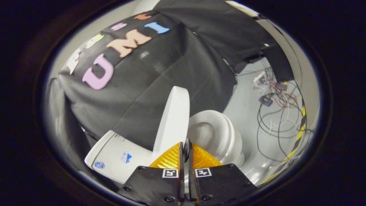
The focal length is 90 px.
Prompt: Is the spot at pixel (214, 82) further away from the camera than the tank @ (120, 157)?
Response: Yes.

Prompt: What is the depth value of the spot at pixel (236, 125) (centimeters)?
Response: It's 55 cm away.

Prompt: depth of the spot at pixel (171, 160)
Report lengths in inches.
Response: Maybe 3 in.

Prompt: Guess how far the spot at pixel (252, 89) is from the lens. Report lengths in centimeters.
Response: Roughly 61 cm.

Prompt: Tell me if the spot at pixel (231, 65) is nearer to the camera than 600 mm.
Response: No.

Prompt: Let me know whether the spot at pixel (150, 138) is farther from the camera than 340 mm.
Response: Yes.

